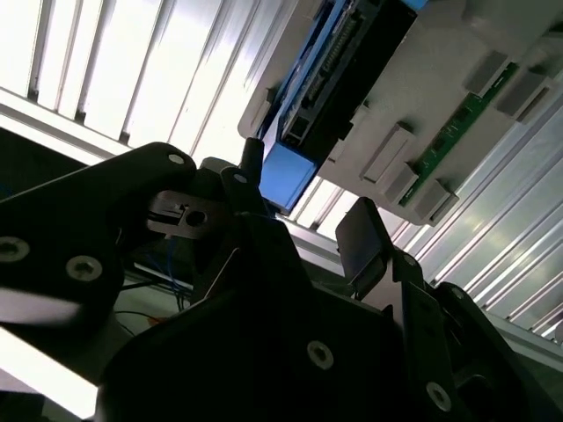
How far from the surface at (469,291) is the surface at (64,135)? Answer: 44.9 centimeters.
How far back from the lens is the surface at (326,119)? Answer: 14.6 centimeters.
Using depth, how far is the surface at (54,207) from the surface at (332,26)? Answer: 13.1 centimeters.
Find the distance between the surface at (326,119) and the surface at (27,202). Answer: 11.0 centimeters.
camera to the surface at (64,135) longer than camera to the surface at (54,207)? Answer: Yes.
